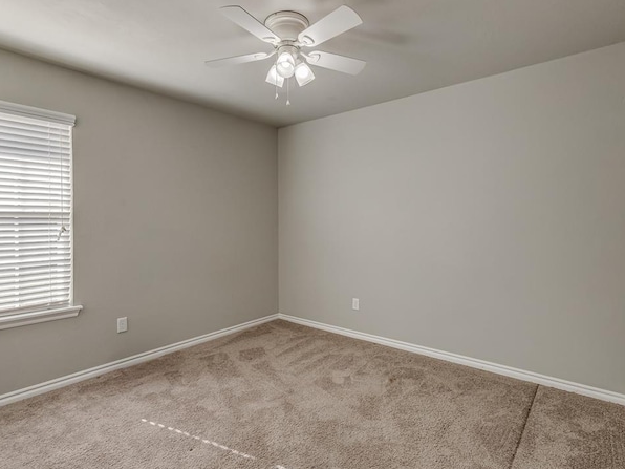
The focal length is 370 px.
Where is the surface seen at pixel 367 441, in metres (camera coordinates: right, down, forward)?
(0.31, 1.17, 2.10)

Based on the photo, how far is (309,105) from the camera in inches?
143

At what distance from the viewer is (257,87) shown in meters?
3.14

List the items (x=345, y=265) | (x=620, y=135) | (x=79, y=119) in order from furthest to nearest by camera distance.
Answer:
(x=345, y=265), (x=79, y=119), (x=620, y=135)

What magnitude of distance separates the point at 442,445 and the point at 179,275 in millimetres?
2620

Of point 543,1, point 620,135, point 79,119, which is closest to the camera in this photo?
point 543,1

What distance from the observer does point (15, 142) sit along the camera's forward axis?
8.33 feet

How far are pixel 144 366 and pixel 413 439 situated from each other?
2.27 meters

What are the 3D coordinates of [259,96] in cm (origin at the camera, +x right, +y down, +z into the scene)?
(-48, -127, 335)

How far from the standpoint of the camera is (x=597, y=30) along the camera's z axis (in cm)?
221

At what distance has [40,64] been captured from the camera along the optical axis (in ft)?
8.63

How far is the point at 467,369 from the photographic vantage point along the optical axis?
302 centimetres

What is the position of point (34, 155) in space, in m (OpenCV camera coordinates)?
(-1.98, -0.56, 2.62)

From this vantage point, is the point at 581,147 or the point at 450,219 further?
the point at 450,219

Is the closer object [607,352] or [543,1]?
[543,1]

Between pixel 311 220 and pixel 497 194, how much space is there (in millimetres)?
1983

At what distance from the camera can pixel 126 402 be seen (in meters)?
2.55

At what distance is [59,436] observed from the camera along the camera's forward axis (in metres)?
2.16

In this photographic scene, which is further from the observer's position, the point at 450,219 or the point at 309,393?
the point at 450,219

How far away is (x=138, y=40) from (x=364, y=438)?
278 centimetres

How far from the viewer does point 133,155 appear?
125 inches

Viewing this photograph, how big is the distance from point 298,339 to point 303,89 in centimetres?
243

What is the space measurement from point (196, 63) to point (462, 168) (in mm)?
2269
